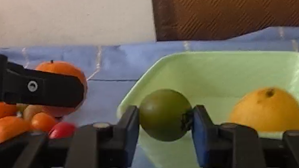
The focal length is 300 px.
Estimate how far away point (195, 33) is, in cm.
47.9
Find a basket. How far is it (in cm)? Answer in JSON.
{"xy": [254, 65], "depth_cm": 32.4}
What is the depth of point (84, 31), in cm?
53.0
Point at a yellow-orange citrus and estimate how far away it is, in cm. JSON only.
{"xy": [267, 110], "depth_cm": 19.8}
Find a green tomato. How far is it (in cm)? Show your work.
Location: (164, 114)
Opposite edges: (160, 141), (167, 88)
Span in the image = sqrt((167 - 160)^2 + (141 - 88)^2) = 53 px
True span ≈ 2.5 cm
Distance from the camera = focal length * true span / span in the image = 300 * 2.5 / 53 = 14.2 cm
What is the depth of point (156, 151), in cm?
20.8
